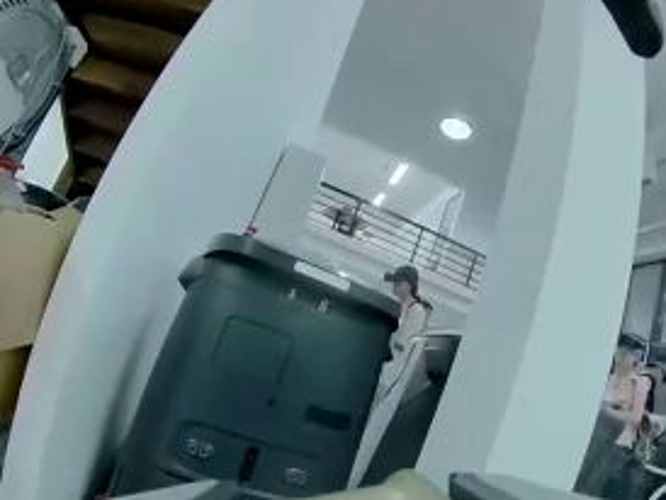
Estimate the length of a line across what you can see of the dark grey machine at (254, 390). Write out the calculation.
True size ≈ 52.8 cm
Opposite edges: (158, 357), (362, 428)
Size in the image = √((362 - 158)² + (428 - 357)²) = 216 px
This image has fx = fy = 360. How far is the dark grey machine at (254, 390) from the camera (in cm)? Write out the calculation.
Distance = focal length × true size / size in the image = 360 × 52.8 / 216 = 88.0 cm
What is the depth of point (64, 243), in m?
0.663
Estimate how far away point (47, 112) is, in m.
1.168
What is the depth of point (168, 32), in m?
1.571
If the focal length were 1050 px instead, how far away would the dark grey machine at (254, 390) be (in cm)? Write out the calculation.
Distance = focal length × true size / size in the image = 1050 × 52.8 / 216 = 256.7 cm
